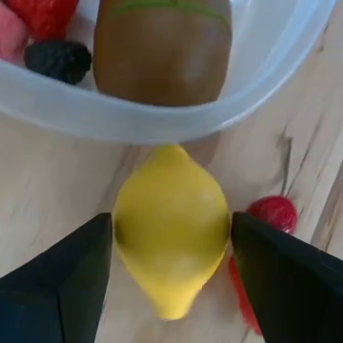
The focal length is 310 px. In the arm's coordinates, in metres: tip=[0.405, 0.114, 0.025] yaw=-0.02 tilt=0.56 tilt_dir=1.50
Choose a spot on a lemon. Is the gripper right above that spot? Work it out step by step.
Lemon: at (172, 229)
Going straight down, the gripper lands at: (176, 226)
Gap right in the picture ≈ -0.003 m
Gap up in the picture ≈ -0.001 m
Picture right, in the arm's axes = (cos(yaw), sin(yaw)) = (cos(-0.02), sin(-0.02)) = (1.000, -0.020)
Picture up, in the arm's axes = (-sin(yaw), cos(yaw)) = (0.020, 1.000)
Move = gap right · picture right + gap up · picture up = -0.003 · (1.000, -0.020) + (-0.001) · (0.020, 1.000) = (-0.003, -0.001) m
New position = tip + move = (0.405, 0.114) + (-0.003, -0.001) = (0.402, 0.113) m
Distance to move = √((-0.003)² + (-0.001)²) = 0.003 m
Lined up (within 0.02 m)? 0.003 < 0.02, so yes
